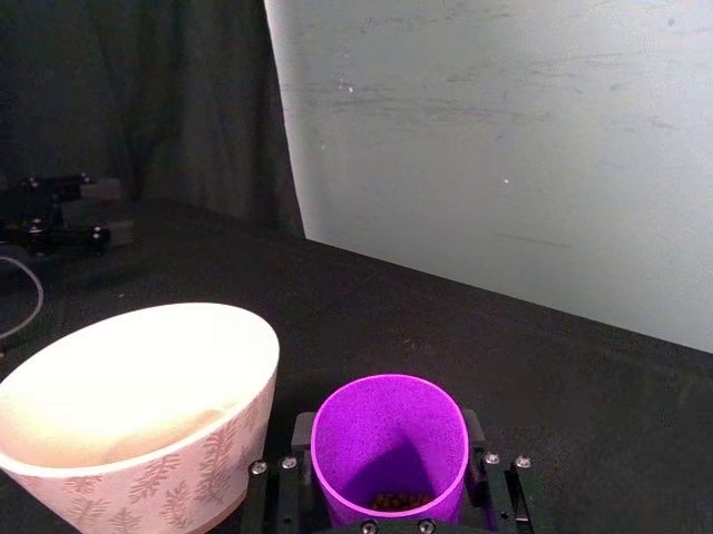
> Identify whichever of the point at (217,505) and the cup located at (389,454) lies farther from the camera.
point at (217,505)
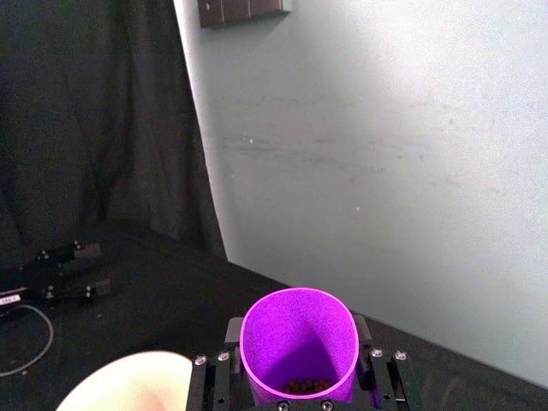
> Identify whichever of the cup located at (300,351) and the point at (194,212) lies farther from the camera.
point at (194,212)
